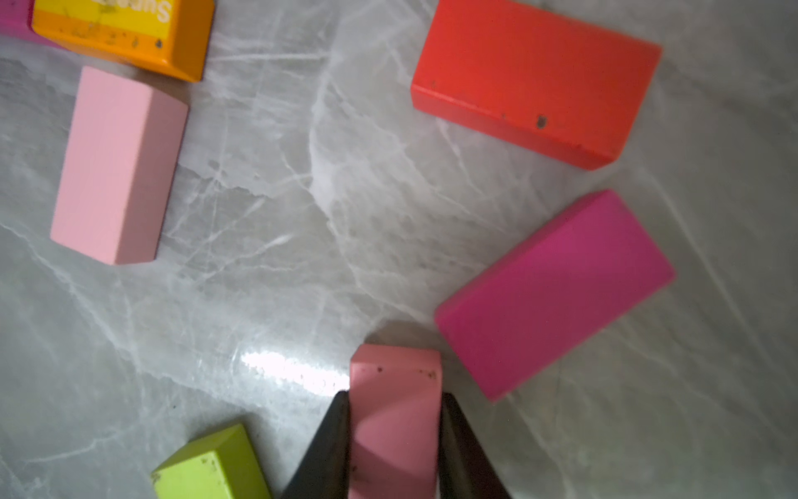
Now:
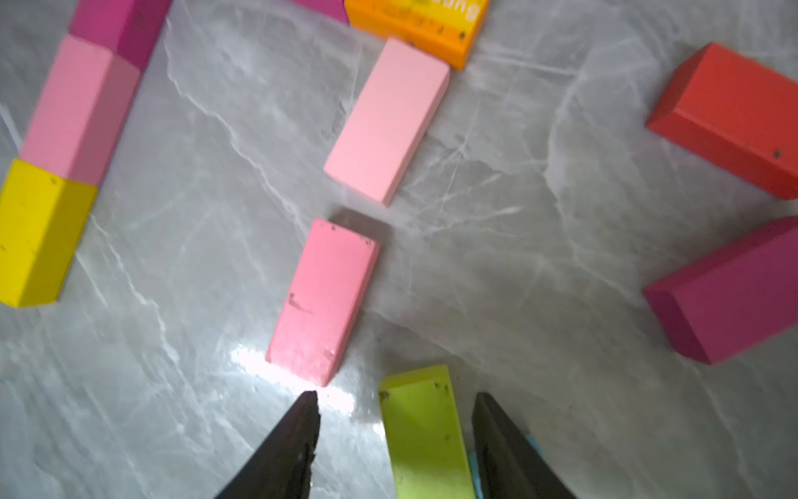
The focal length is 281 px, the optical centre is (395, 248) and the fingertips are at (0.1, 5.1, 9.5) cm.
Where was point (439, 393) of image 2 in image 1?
[207, 469]
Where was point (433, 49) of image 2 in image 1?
[144, 65]
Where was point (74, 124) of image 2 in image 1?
out of view
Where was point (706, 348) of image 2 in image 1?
[482, 383]
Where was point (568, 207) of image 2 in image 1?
[342, 225]
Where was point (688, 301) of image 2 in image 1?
[455, 329]
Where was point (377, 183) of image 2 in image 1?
[104, 246]
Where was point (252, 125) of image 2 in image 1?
[8, 191]
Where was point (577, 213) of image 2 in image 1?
[353, 231]
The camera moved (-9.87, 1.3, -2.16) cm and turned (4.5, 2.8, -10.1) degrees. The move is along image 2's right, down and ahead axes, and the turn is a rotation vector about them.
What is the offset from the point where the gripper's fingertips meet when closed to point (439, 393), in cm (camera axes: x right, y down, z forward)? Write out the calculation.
In image 1: (207, 469)
Lens distortion: small
Without the rotation = (207, 469) rotated by (-4.5, -2.8, 10.1) degrees = (131, 474)
Parallax in x = 131 − 439 = -308 px
Pixels from centre = 131 − 395 = -264 px
Depth = (focal length × move right − pixels from centre × move ahead) ÷ parallax = (281 × (-9.87) − (-264) × (-2.16)) ÷ (-308) = (-2773.47 − 570.24) ÷ (-308) = -3343.71 ÷ (-308) = 10.9 cm
Right of the camera ≈ 1.7 cm
Down from the camera ≈ 5.2 cm
Offset = (right, down, depth) − fingertips = (1.7, 5.2, 10.9) − (0.1, 5.1, 9.5) = (1.6, 0.1, 1.4) cm
Between the fingers? maybe
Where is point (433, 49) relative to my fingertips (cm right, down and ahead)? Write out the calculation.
In image 1: (144, 65)
Lens distortion: small
Without the rotation = (144, 65) rotated by (-4.5, -2.8, 10.1) degrees = (167, 47)
Parallax in x = 167 − 433 = -266 px
Pixels from centre = 167 − 395 = -228 px
Depth = (focal length × move right − pixels from centre × move ahead) ÷ parallax = (281 × (-9.87) − (-228) × (-2.16)) ÷ (-266) = (-2773.47 − 492.48) ÷ (-266) = -3265.95 ÷ (-266) = 12.3 cm
Right of the camera ≈ 1.6 cm
Down from the camera ≈ -8.1 cm
Offset = (right, down, depth) − fingertips = (1.6, -8.1, 12.3) − (0.1, 5.1, 9.5) = (1.5, -13.2, 2.8) cm
Between the fingers? no
